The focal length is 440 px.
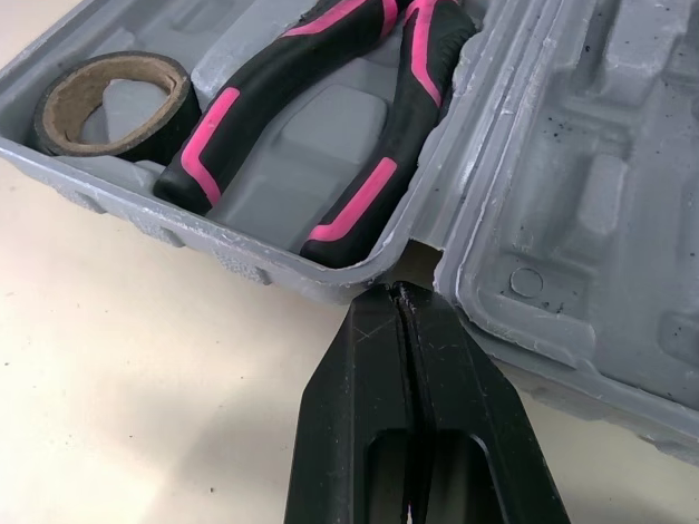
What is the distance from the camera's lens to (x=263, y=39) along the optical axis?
0.14 meters

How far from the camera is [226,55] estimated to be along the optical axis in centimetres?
13.2

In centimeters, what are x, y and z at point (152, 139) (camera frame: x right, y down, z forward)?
(-5.3, -3.3, 11.8)

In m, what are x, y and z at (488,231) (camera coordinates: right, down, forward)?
(0.030, -0.007, 0.095)

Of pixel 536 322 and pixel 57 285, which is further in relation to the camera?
pixel 57 285

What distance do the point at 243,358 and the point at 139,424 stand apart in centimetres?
2.6

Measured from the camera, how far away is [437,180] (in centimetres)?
10.4

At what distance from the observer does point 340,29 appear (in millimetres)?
130

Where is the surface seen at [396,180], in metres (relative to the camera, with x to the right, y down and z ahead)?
(0.011, -0.019, 0.104)

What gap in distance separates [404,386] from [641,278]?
0.07m

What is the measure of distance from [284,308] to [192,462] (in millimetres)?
38

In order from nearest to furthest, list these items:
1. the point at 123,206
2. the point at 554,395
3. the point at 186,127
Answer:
the point at 554,395 < the point at 123,206 < the point at 186,127

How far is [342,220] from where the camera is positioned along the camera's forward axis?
0.323ft

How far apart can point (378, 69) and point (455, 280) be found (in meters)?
0.09

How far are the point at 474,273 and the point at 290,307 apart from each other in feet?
0.14

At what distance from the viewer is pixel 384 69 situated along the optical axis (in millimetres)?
141

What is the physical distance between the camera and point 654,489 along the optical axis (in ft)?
0.27

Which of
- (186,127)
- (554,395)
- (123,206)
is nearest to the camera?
(554,395)

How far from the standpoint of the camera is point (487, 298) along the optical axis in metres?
0.09

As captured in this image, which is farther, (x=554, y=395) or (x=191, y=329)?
(x=191, y=329)

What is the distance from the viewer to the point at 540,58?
0.12 meters

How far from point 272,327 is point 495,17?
0.12 m
